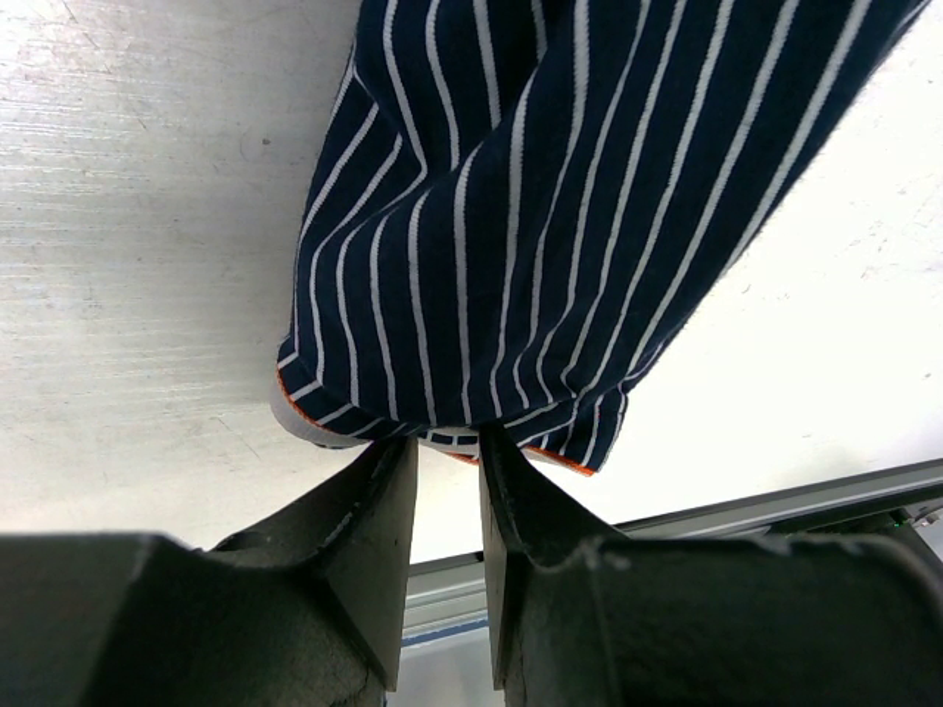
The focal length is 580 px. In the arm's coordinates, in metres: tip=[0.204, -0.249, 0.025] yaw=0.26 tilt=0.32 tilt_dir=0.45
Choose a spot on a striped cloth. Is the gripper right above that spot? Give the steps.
Striped cloth: at (545, 173)
Spot straight below the gripper: (449, 426)
Gap right in the picture: about 0.012 m
Gap up in the picture: about 0.079 m
Picture right, in the arm's axes = (cos(yaw), sin(yaw)) = (cos(0.26), sin(0.26)) = (0.966, 0.257)
Picture up, in the arm's axes = (-sin(yaw), cos(yaw)) = (-0.257, 0.966)
Move = gap right * picture right + gap up * picture up = 0.012 * (0.966, 0.257) + 0.079 * (-0.257, 0.966) = (-0.009, 0.079) m
Target = tip + move = (0.204, -0.249) + (-0.009, 0.079) = (0.195, -0.170) m
Length of the move = sqrt((-0.009)^2 + 0.079^2) = 0.080 m
Lined up (within 0.02 m)? 0.080 >= 0.02, so no
